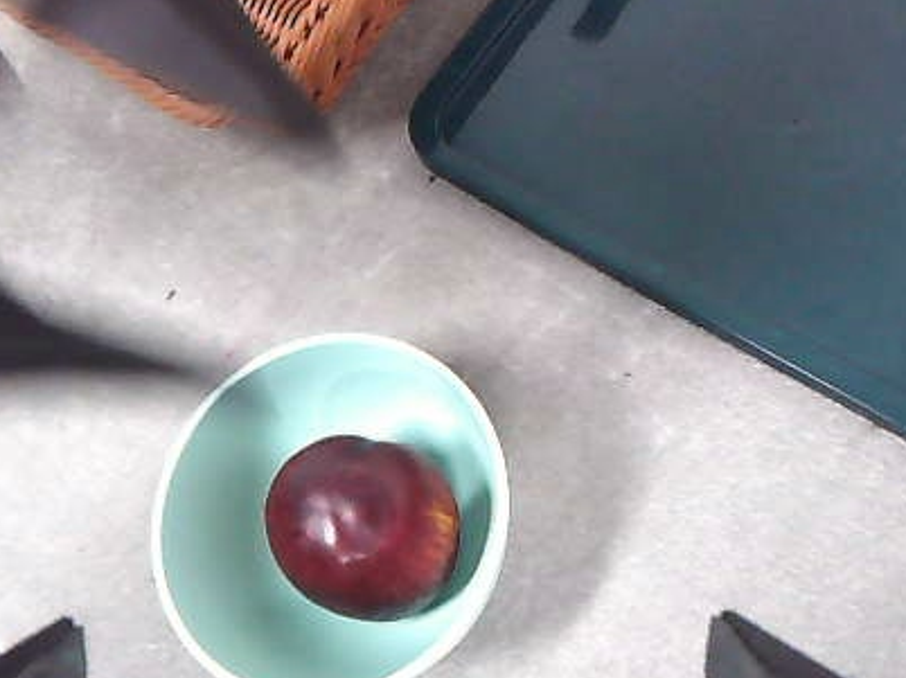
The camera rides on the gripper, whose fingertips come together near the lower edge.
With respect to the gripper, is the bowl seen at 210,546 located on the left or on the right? left
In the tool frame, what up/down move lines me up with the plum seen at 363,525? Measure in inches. 3 down
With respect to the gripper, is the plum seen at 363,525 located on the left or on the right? left
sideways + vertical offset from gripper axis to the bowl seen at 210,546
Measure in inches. 3 to the left and 4 down
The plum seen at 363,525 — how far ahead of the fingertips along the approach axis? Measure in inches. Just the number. 7
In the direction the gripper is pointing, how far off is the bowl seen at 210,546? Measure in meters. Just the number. 0.20
